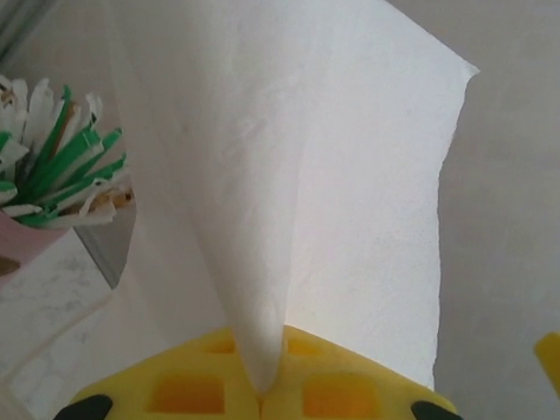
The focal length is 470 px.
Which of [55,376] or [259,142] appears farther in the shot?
[55,376]

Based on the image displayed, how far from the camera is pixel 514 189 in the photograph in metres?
0.500

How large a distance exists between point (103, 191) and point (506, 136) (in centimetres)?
40.3

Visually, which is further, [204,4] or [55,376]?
[55,376]

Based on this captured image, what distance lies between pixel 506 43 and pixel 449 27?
57 mm

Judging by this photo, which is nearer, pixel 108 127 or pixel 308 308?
pixel 308 308

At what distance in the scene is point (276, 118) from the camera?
8.5cm

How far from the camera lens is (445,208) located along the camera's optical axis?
52.5 cm

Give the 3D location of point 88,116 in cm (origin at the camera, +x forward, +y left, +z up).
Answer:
(40.3, 17.1, 8.3)

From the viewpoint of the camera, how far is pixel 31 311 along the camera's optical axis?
509 mm

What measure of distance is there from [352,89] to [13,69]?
2.451ft

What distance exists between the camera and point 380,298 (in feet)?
0.393

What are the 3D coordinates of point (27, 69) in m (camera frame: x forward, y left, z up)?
(0.681, 0.384, 0.215)

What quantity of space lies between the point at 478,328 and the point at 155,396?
0.550 meters

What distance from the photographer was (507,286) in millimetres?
525

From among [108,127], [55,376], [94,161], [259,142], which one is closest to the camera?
[259,142]

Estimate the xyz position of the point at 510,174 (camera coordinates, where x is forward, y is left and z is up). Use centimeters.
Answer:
(49.8, -24.3, 3.8)

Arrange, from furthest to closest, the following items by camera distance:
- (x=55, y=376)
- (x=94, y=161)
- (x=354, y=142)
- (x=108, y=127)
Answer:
(x=108, y=127), (x=55, y=376), (x=94, y=161), (x=354, y=142)

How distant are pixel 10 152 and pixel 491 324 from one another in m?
0.521

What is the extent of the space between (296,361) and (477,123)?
0.482m

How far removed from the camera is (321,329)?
4.10 inches

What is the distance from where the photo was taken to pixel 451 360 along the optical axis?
563 mm

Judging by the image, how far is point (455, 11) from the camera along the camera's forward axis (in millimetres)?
478
